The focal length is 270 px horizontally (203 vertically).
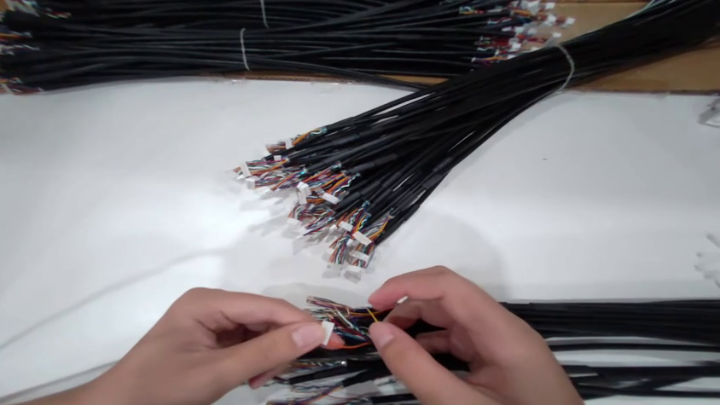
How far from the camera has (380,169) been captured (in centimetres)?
22.2

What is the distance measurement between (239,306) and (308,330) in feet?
0.121

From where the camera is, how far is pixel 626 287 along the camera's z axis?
215 mm

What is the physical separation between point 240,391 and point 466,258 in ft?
0.668

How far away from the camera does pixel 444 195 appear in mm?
243

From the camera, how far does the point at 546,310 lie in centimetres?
18.4

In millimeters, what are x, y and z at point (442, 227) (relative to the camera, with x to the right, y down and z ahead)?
(65, 28, 225)

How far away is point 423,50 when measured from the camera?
296 millimetres

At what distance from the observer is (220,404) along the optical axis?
141 millimetres

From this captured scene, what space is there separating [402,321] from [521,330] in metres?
0.059

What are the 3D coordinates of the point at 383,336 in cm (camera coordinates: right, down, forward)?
(1.1, 8.4, 11.8)

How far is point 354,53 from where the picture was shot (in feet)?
0.945

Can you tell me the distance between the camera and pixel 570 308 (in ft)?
0.608

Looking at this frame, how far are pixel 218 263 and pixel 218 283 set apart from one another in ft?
0.069

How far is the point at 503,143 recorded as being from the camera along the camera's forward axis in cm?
28.5

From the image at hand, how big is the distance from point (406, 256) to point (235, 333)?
13.7 centimetres

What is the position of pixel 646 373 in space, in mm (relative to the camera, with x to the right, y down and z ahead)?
(184, 147, 178)
